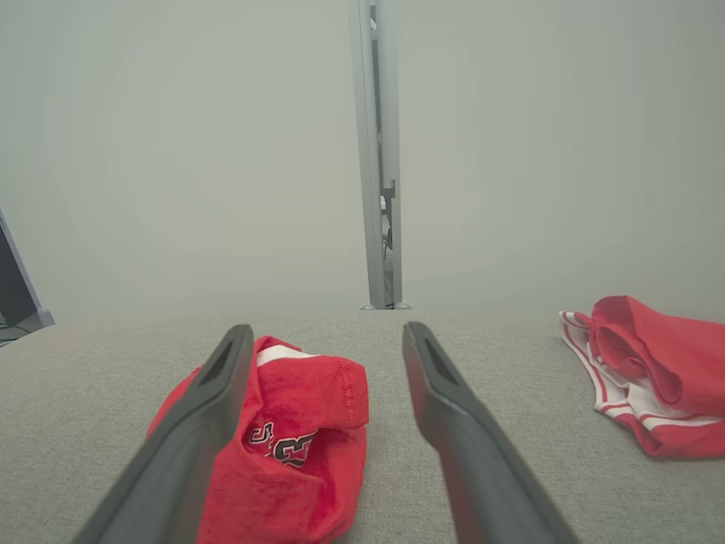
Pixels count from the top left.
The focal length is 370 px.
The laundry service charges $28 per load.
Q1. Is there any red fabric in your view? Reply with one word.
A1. Yes

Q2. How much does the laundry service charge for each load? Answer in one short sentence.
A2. It charges $28 per load.

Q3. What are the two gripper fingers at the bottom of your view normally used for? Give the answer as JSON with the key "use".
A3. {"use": "grasping and holding objects"}

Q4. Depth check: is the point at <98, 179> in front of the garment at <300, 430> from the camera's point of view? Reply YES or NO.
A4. NO

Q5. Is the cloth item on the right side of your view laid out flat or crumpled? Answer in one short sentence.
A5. It is crumpled and loosely folded over itself.

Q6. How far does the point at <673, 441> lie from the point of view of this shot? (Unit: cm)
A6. 23.3

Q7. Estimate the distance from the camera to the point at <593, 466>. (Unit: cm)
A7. 23.7

